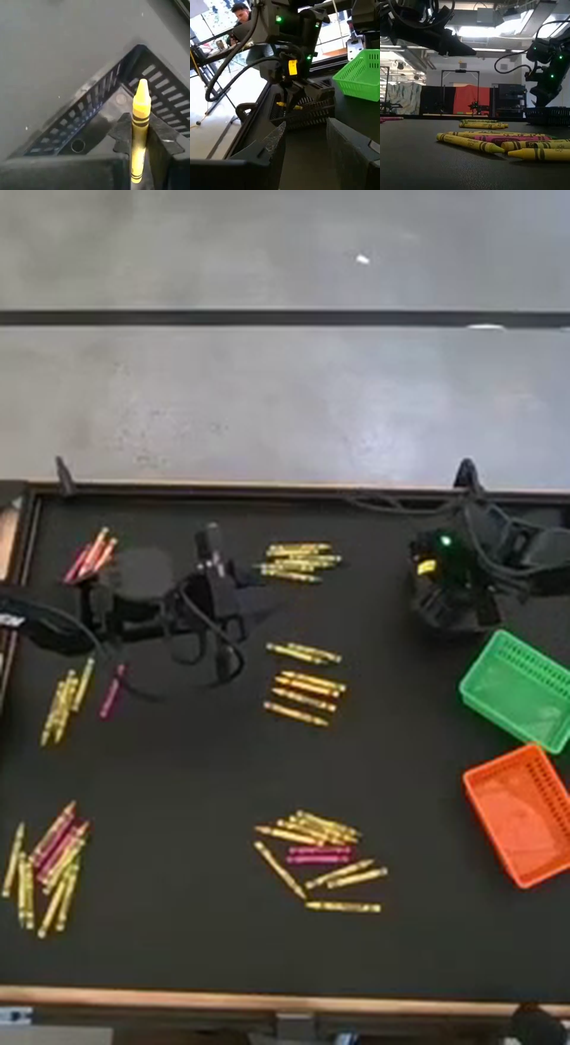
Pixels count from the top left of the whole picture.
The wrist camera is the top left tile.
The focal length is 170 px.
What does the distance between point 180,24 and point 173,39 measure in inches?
0.83

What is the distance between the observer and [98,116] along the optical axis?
5.71 inches

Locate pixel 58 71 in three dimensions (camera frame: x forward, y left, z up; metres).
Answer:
(0.152, 0.030, 0.021)

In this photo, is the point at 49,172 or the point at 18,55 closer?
the point at 49,172

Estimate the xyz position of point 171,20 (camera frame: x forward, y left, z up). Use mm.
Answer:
(172, -81, 80)

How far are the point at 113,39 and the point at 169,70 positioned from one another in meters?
0.073

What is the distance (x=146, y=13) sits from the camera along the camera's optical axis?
0.170m

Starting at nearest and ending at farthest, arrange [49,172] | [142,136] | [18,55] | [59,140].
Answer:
[49,172] → [142,136] → [59,140] → [18,55]

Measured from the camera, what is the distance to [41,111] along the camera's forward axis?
0.145 meters

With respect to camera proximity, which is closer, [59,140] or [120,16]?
[59,140]

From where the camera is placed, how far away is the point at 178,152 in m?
0.061

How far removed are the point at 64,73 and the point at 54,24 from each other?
4.5 cm

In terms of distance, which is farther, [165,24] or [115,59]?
[165,24]

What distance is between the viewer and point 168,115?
0.448ft

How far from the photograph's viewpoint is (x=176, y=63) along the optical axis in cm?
16.4

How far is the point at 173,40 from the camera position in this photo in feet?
0.551

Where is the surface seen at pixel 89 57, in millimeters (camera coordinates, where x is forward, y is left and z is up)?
(157, 4, 34)

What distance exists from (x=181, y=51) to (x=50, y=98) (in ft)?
0.445

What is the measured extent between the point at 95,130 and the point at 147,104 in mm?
71

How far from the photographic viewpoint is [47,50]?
154mm

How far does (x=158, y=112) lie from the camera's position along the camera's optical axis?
0.142m

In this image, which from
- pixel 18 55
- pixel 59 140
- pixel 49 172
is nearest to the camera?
pixel 49 172

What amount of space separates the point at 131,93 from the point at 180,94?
0.045 meters
